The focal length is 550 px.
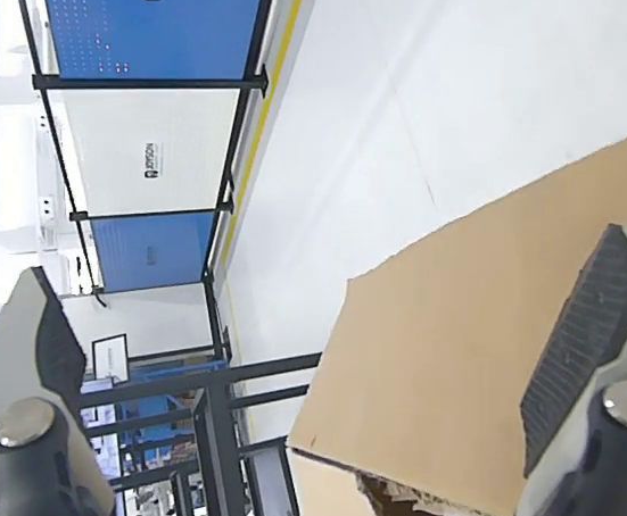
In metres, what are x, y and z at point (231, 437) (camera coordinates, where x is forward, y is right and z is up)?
(0.858, -0.131, -0.282)

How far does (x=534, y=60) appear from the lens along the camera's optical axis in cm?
114.0

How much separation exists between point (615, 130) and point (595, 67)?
128 mm

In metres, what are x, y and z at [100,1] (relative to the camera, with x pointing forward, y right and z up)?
(2.305, -0.931, 1.059)

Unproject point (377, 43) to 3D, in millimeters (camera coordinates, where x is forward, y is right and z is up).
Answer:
(1800, 191, 683)

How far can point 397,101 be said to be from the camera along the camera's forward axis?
1.732m

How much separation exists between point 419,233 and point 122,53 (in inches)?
68.93

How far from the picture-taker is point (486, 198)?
137.1 cm

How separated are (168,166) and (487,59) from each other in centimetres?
247.2

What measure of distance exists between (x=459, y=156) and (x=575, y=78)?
1.437 ft

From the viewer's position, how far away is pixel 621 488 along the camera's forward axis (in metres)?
0.071

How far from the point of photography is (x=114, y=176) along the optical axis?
11.013 ft

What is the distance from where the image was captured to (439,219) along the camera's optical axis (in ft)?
5.207

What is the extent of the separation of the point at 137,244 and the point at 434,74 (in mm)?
2927

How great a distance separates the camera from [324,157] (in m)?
2.367

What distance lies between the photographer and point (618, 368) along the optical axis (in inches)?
3.28

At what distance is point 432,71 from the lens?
151.1 centimetres
